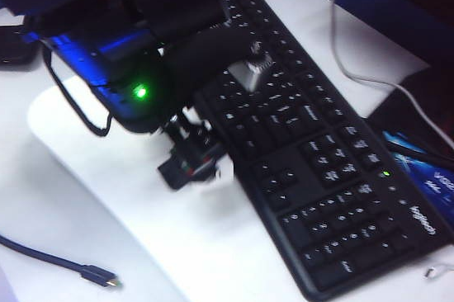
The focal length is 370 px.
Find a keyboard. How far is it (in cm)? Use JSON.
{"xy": [347, 218], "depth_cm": 35.6}
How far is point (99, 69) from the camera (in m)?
0.241
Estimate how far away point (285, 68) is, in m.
0.451
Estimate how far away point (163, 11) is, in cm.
21.3
